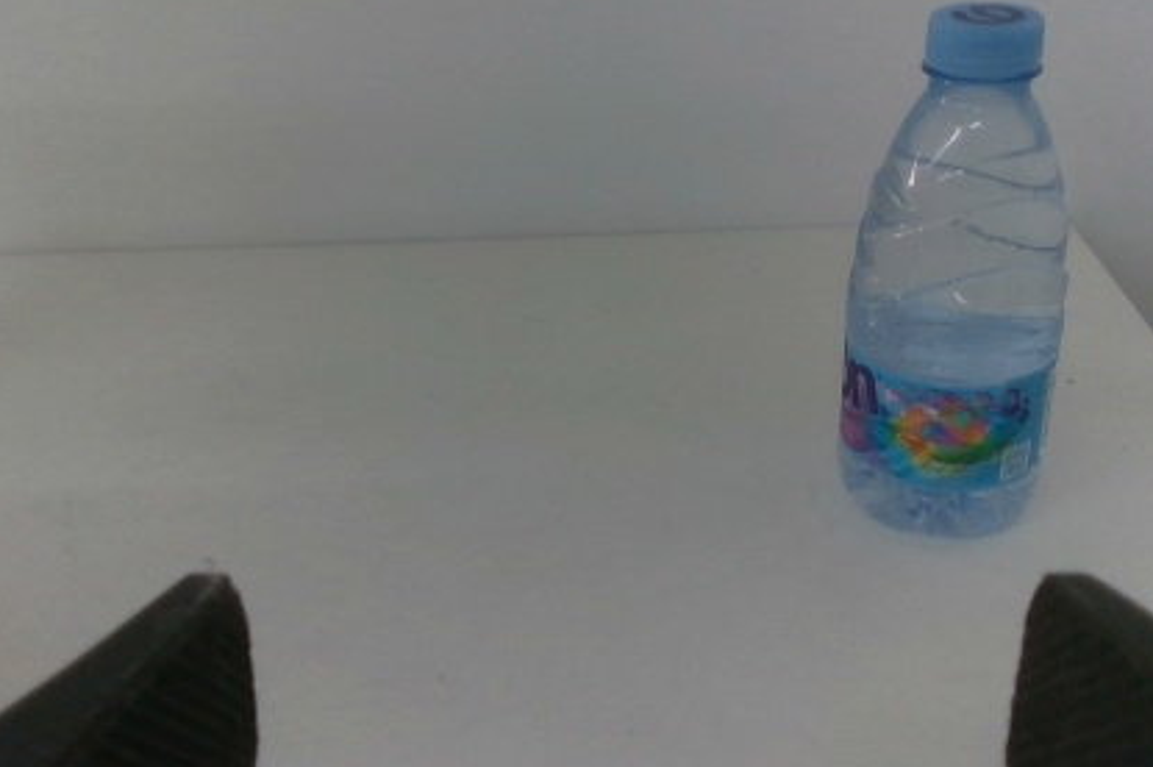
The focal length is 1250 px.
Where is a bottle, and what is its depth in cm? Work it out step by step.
Location: (959, 268)
Edges: (937, 531), (981, 2)
Size in the image = √((981 - 937)² + (531 - 2)²) = 531 px
True size ≈ 16.4 cm
Depth = focal length · true size / size in the image = 1250 · 16.4 / 531 = 38.6 cm
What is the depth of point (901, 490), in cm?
40.1
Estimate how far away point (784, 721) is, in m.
0.350
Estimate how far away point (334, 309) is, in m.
0.585
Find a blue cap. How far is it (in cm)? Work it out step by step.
Location: (984, 37)
Edges: (926, 41), (1043, 41)
Size in the image = 1043 - 926 = 117 px
True size ≈ 3.0 cm
Depth = focal length · true size / size in the image = 1250 · 3.0 / 117 = 32.1 cm
